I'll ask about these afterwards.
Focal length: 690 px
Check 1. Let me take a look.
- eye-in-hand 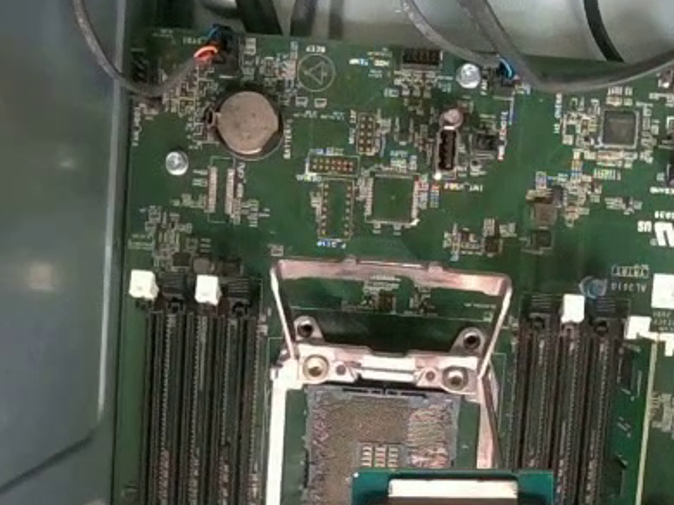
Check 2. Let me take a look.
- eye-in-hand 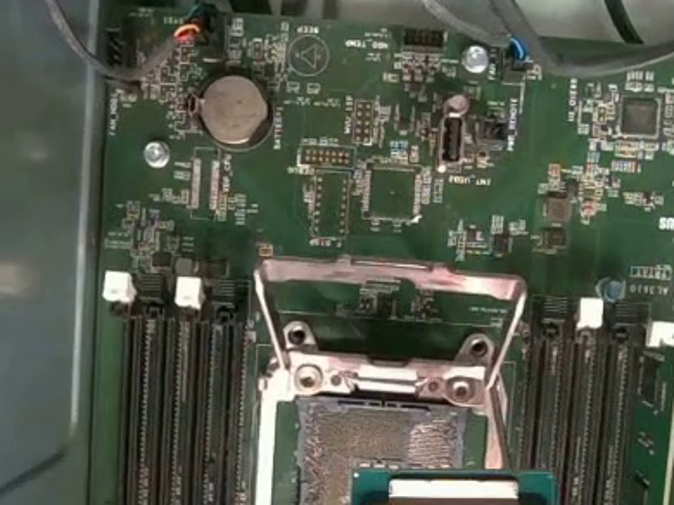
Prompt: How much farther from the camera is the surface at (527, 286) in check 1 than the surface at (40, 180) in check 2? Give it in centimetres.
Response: 3.3 cm

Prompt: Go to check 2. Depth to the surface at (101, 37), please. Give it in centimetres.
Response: roughly 21.6 cm

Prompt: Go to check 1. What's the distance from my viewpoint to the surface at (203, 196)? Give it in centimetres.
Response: roughly 23.8 cm

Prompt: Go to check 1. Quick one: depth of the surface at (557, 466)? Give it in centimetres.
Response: roughly 22.1 cm

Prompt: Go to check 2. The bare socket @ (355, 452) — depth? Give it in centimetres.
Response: roughly 20.9 cm

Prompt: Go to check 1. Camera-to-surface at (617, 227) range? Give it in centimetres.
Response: roughly 22.3 cm

